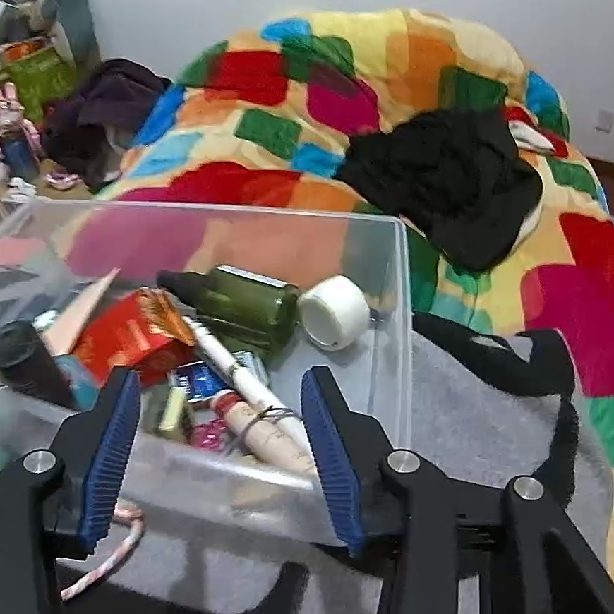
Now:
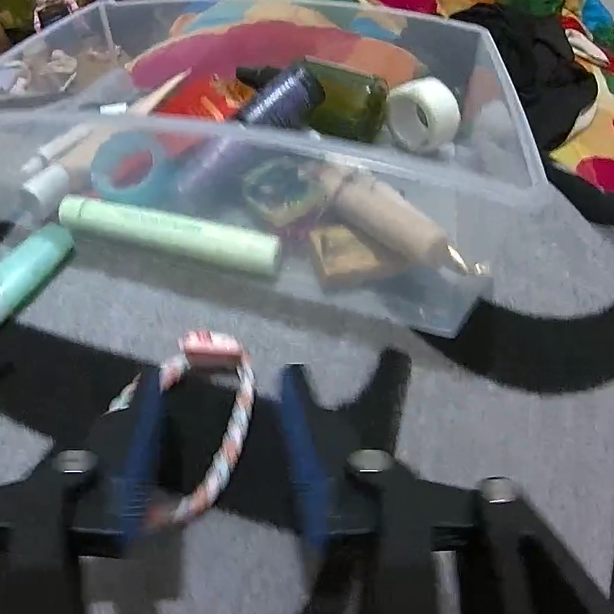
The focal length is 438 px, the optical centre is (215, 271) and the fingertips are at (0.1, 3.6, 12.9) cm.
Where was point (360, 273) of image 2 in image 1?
[266, 501]
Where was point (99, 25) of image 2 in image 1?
[34, 225]
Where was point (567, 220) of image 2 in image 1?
[479, 406]
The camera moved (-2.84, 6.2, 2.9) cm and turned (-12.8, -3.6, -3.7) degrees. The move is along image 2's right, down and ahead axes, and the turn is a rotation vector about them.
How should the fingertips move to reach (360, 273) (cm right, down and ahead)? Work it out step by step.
Match in image 1: (266, 501)
Lens distortion: too large to triangulate
Depth ≈ 14.3 cm
Right of the camera ≈ 4.9 cm
Down from the camera ≈ 0.1 cm
From the fingertips = (right, down, depth) - fingertips = (4.9, 0.1, 14.3) - (0.1, 3.6, 12.9) = (4.8, -3.5, 1.4) cm
Is that point where the fingertips would close? no
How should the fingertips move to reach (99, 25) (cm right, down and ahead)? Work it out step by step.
Match in image 1: (34, 225)
Lens distortion: too large to triangulate
Depth ≈ 26.4 cm
Right of the camera ≈ -8.2 cm
Down from the camera ≈ -17.3 cm
From the fingertips = (right, down, depth) - fingertips = (-8.2, -17.3, 26.4) - (0.1, 3.6, 12.9) = (-8.3, -20.9, 13.5) cm
Is that point where the fingertips would close? no
